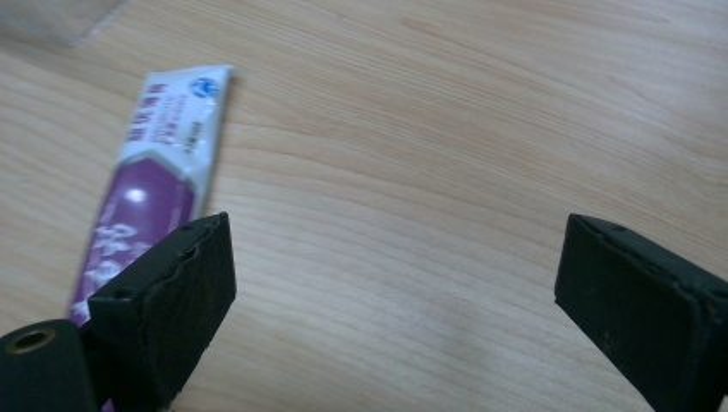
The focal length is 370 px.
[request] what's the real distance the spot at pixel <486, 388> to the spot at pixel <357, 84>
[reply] Around 15.1 centimetres.
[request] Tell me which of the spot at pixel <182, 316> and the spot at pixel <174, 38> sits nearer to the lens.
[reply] The spot at pixel <182, 316>.
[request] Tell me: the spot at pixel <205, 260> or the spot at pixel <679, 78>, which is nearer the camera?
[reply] The spot at pixel <205, 260>.
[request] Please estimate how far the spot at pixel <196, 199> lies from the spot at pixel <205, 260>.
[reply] Around 8.9 centimetres.
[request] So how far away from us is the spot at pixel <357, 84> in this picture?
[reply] Around 19.6 centimetres.
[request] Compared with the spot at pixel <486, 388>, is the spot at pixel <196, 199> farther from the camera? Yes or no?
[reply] Yes.
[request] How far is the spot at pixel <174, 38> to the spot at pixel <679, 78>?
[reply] Around 27.8 centimetres.
